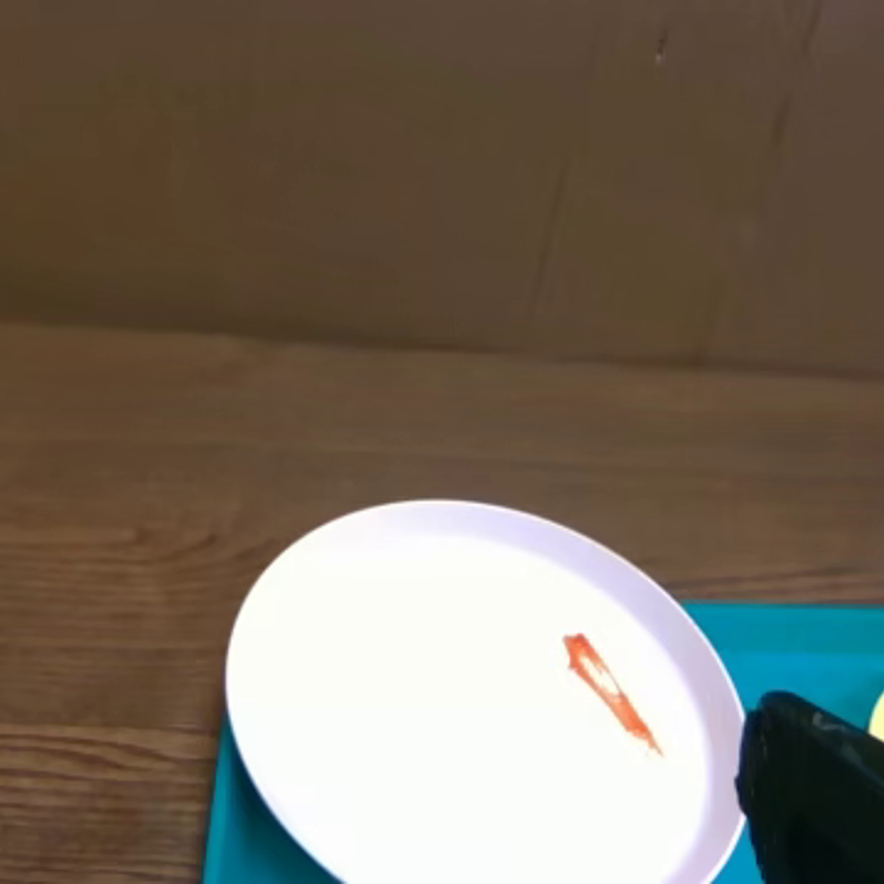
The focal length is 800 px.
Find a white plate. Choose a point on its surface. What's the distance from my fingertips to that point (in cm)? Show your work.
Where the fingertips would meet: pixel (349, 727), depth ≈ 9.5 cm
White plate: pixel (448, 764), depth ≈ 28.1 cm
Ahead = object depth - fingertip depth = 28.1 - 9.5 = 18.6 cm
Right of the fingertips ≈ 3.3 cm
Down from the fingertips ≈ 7.9 cm
Total distance = √(ahead² + right² + down²) = √(18.6² + 3.3² + 7.9²) = 20.5 cm
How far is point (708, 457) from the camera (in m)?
0.51
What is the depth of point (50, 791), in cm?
26.8
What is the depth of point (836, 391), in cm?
61.1
